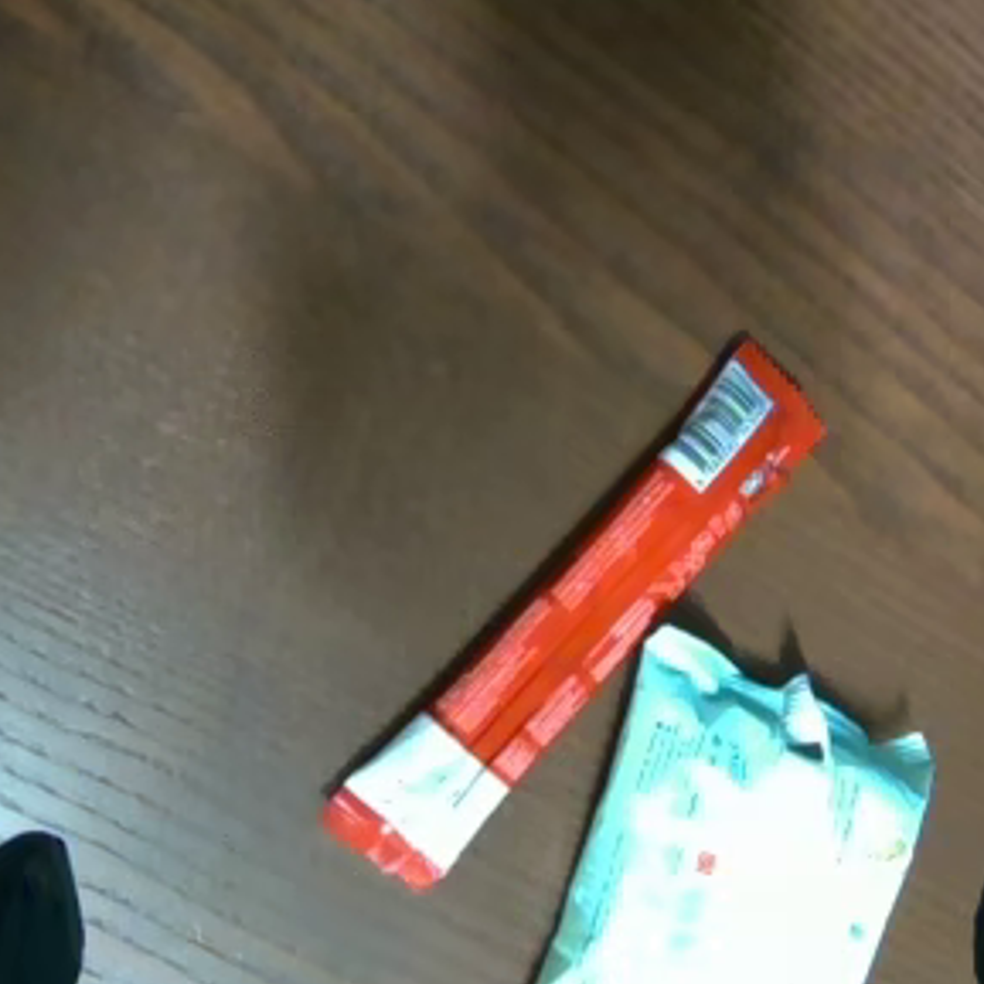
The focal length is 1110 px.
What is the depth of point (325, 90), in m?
0.257
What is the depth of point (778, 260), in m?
0.288
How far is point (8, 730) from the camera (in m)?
0.241
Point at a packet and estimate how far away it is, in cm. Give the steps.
Position in the image: (760, 812)
Endpoints: (576, 872), (865, 974)
Span in pixels = sqrt((865 - 576)**2 + (974 - 872)**2) = 306 px
Actual span ~ 7.2 cm
Distance = focal length * actual span / span in pixels = 1110 * 7.2 / 306 = 26.1 cm
